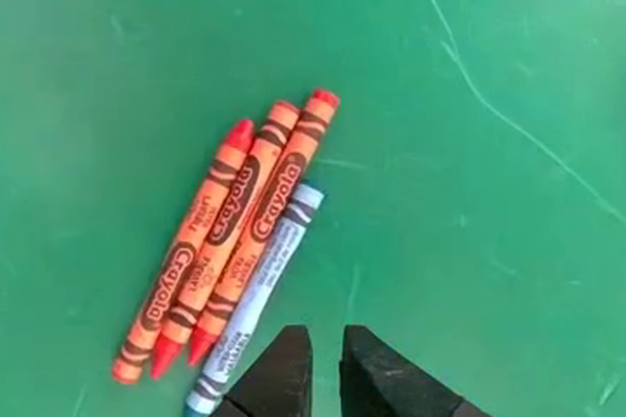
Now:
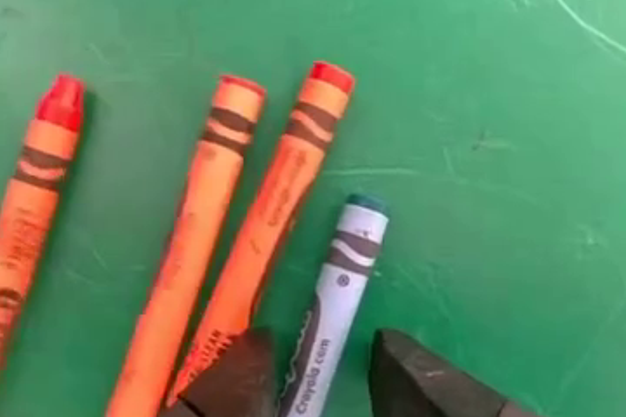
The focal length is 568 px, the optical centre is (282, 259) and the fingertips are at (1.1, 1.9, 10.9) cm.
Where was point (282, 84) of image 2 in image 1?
[296, 97]
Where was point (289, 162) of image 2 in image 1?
[302, 154]
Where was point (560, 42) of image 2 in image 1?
[463, 103]
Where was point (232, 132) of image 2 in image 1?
[280, 135]
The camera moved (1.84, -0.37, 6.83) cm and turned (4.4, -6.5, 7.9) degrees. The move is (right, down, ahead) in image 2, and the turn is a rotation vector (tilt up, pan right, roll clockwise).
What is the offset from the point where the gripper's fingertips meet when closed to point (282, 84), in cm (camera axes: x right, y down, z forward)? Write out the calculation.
Match in image 1: (296, 97)
Lens distortion: small
Without the rotation = (296, 97) rotated by (-4.4, 6.5, -7.9) degrees = (341, 137)
Disparity in x = 341 - 282 = 59 px
Pixels from centre = 341 - 282 = 59 px
Depth = (focal length * move right - pixels from centre * move ahead) / disparity = (568 * 1.84 - 59 * 6.83) / 59 = (1045.12 - 402.97) / 59 = 642.15 / 59 = 10.9 cm
Right of the camera = (x - centre x) * depth / focal length = (282 - 282) * 10.9 / 568 = 0.0 cm
Down from the camera = (y - centre y) * depth / focal length = (84 - 259) * 10.9 / 568 = -3.4 cm
Offset = (right, down, depth) - fingertips = (0.0, -3.4, 10.9) - (1.1, 1.9, 10.9) = (-1.1, -5.3, 0.0) cm
Between the fingers? no
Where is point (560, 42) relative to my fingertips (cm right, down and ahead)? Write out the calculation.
Match in image 1: (463, 103)
Lens distortion: small
Without the rotation = (463, 103) rotated by (-4.4, 6.5, -7.9) degrees = (511, 115)
Disparity in y = 115 - 42 = 73 px
Pixels from centre = 115 - 259 = -144 px
Depth = (focal length * move down - pixels from centre * move ahead) / disparity = (568 * (-0.37) - (-144) * 6.83) / 73 = (-210.16 - (-983.52)) / 73 = 773.36 / 73 = 10.6 cm
Right of the camera = (x - centre x) * depth / focal length = (560 - 282) * 10.6 / 568 = 5.2 cm
Down from the camera = (y - centre y) * depth / focal length = (42 - 259) * 10.6 / 568 = -4.0 cm
Offset = (right, down, depth) - fingertips = (5.2, -4.0, 10.6) - (1.1, 1.9, 10.9) = (4.1, -5.9, -0.3) cm
Between the fingers? no
